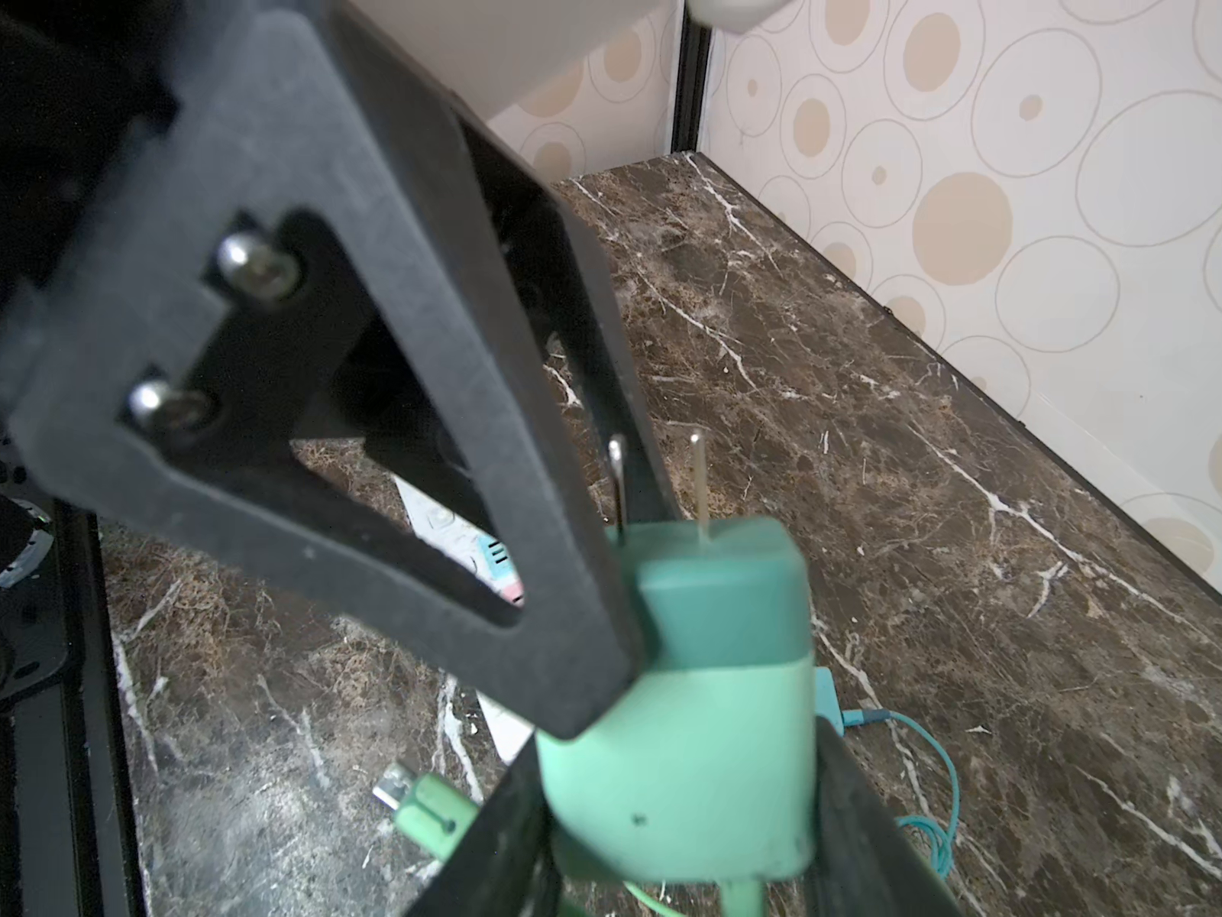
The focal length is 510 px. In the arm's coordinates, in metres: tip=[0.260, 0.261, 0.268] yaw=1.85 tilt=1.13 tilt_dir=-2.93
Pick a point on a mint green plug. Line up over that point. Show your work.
Mint green plug: at (680, 791)
Where the gripper would land: (684, 748)
Offset right in the picture ≈ -0.002 m
Offset up in the picture ≈ -0.009 m
Picture right, in the arm's axes = (cos(yaw), sin(yaw)) = (cos(1.85), sin(1.85)) = (-0.276, 0.961)
Picture up, in the arm's axes = (-sin(yaw), cos(yaw)) = (-0.961, -0.276)
Move = offset right × picture right + offset up × picture up = -0.002 × (-0.276, 0.961) + (-0.009) × (-0.961, -0.276) = (0.009, 0.001) m
New position = tip + move = (0.260, 0.261) + (0.009, 0.001) = (0.269, 0.262) m
Distance to move = √(0.009² + 0.001²) = 0.009 m
Lined up already (within 0.02 m)? 0.009 < 0.02, so yes
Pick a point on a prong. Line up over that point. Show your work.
Prong: at (619, 441)
Where the gripper would land: (684, 748)
Offset right in the picture ≈ -0.016 m
Offset up in the picture ≈ 0.044 m
Picture right, in the arm's axes = (cos(yaw), sin(yaw)) = (cos(1.85), sin(1.85)) = (-0.276, 0.961)
Picture up, in the arm's axes = (-sin(yaw), cos(yaw)) = (-0.961, -0.276)
Move = offset right × picture right + offset up × picture up = -0.016 × (-0.276, 0.961) + 0.044 × (-0.961, -0.276) = (-0.038, -0.028) m
New position = tip + move = (0.260, 0.261) + (-0.038, -0.028) = (0.222, 0.233) m
Distance to move = √((-0.038)² + (-0.028)²) = 0.047 m
Lined up already (within 0.02 m)? 0.047 ≥ 0.02, so no
